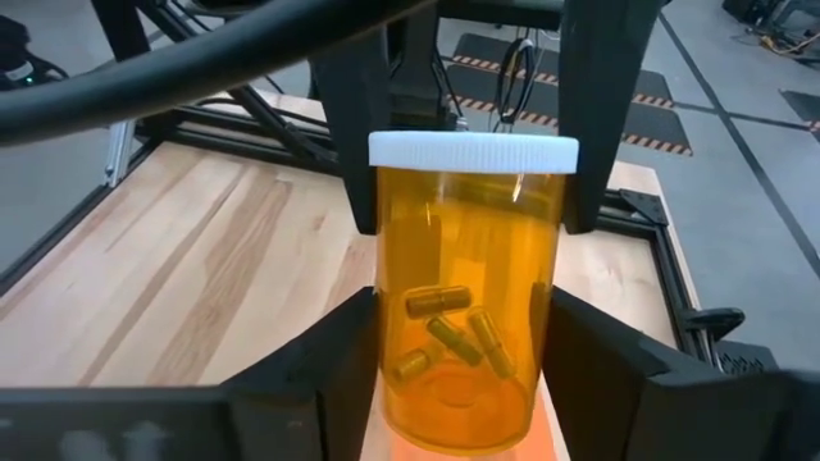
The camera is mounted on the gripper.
Determine the left-right offset of the white cap at (426,151) from the fingertips.
Answer: left: 0.008 m
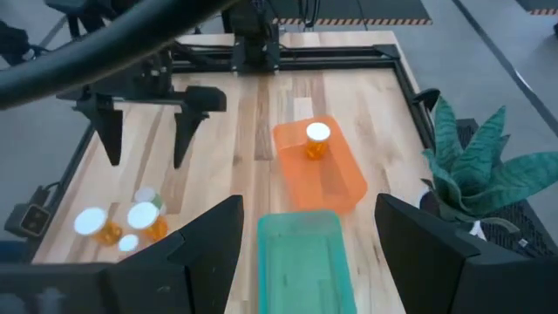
Determine the left-right offset of the round white cap at (142,214) from the fingertips.
[A] left: 0.231 m
[B] right: 0.231 m
Answer: A
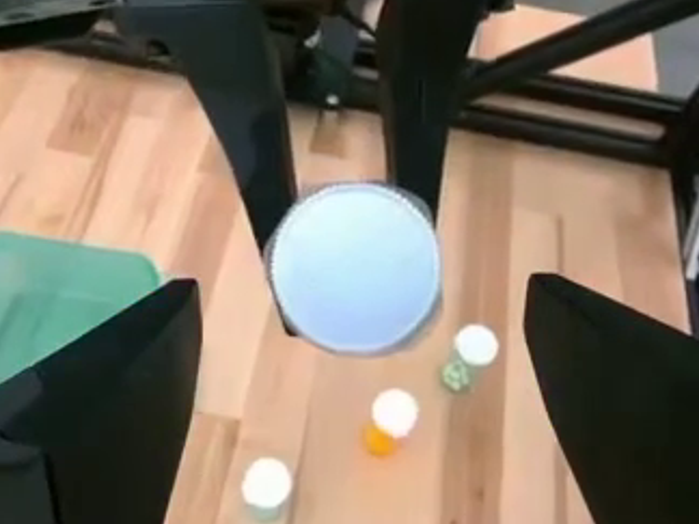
Determine the left-right offset of the white cap at (398,406) from the fingertips.
[A] right: 0.051 m
[B] left: 0.051 m
Answer: A
